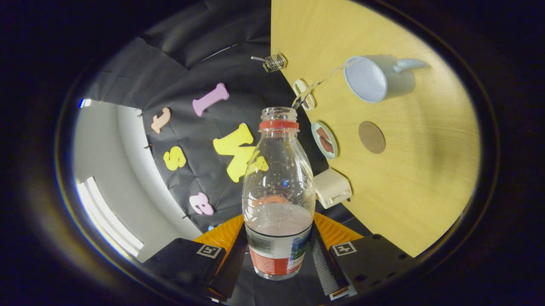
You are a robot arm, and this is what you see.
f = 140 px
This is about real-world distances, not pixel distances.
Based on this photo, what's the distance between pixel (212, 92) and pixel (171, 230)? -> around 2119 millimetres
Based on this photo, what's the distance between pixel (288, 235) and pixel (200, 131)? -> around 1010 millimetres
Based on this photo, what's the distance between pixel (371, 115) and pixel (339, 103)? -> around 143 millimetres
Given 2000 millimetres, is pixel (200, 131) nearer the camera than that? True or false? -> true
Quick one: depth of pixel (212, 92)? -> around 801 millimetres
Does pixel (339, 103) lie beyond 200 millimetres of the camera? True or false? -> true
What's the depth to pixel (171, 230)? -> around 1311 millimetres
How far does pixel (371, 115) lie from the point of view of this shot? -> around 261 millimetres
